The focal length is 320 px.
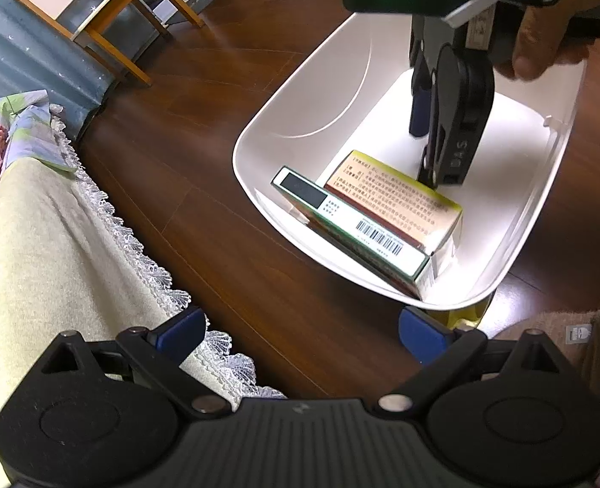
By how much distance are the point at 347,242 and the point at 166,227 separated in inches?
24.53

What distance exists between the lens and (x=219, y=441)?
1.96 inches

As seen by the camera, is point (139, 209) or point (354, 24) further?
point (139, 209)

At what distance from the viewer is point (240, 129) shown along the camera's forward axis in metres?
0.73

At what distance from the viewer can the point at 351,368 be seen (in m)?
0.44

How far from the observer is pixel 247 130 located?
0.873ft

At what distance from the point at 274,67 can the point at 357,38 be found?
556mm

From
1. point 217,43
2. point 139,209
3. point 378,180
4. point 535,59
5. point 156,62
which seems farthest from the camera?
point 156,62

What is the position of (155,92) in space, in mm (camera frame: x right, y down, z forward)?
(-578, -595, 1061)

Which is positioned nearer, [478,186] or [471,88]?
[471,88]

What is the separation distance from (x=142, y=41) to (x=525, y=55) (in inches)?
72.05

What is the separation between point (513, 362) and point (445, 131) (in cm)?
12.3

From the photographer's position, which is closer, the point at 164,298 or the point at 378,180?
the point at 378,180

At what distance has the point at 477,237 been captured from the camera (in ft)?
0.85

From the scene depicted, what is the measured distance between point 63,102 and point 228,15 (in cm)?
93.4

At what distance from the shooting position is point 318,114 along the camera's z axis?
0.31 m

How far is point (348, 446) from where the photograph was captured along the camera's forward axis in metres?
0.05

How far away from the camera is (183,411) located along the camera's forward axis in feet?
0.20

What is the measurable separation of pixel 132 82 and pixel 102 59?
0.749ft

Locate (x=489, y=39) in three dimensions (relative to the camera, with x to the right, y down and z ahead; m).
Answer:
(0.097, -0.105, 0.116)

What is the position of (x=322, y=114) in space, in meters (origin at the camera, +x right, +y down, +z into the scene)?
(0.023, -0.136, 0.313)

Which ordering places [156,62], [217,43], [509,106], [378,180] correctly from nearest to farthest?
[378,180]
[509,106]
[217,43]
[156,62]

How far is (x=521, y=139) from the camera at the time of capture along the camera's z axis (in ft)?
0.85
